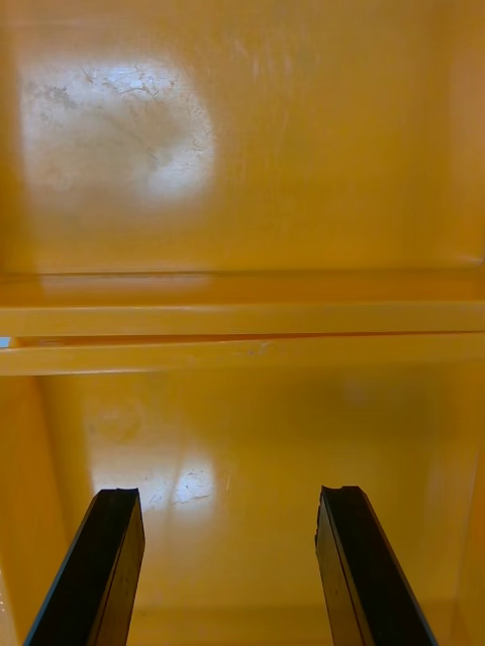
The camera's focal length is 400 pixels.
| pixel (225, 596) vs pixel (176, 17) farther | pixel (225, 596) |
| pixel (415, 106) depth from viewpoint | 221 mm |
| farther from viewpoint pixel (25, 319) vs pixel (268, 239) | pixel (268, 239) |
